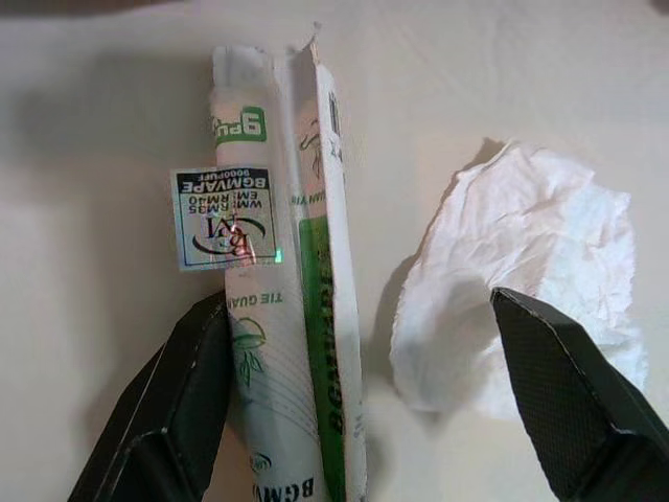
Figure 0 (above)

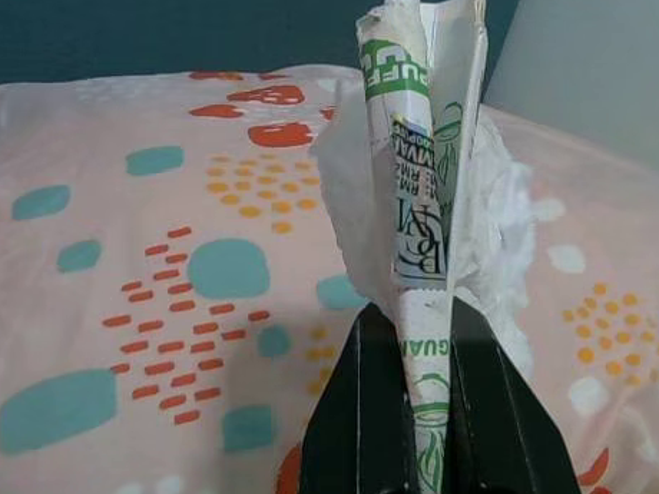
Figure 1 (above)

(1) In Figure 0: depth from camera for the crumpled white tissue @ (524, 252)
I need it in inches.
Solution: 5.2 in.
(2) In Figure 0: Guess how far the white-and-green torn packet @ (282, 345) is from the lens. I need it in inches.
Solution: 3.6 in.
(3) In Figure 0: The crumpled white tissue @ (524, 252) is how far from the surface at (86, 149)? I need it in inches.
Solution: 4.9 in.
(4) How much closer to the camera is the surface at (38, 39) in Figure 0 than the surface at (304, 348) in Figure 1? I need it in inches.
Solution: 4.9 in.
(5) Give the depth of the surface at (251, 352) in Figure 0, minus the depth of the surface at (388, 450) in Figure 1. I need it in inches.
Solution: 0.9 in.
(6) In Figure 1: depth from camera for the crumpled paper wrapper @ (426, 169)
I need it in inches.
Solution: 3.6 in.
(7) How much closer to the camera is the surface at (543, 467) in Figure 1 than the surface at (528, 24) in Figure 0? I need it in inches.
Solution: 3.5 in.
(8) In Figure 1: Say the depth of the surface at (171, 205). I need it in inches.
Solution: 9.8 in.
